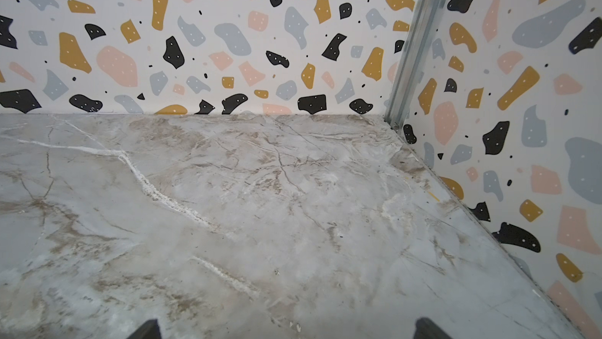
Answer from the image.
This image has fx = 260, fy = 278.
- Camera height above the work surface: 19.2 cm
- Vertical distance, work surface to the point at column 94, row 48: 7.9 cm
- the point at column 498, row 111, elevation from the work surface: 7.5 cm
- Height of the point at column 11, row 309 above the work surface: 0.0 cm
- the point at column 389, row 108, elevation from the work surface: 0.0 cm
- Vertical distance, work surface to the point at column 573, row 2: 18.4 cm
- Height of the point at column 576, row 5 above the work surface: 18.2 cm
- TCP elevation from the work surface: 9.4 cm
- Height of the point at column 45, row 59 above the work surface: 6.1 cm
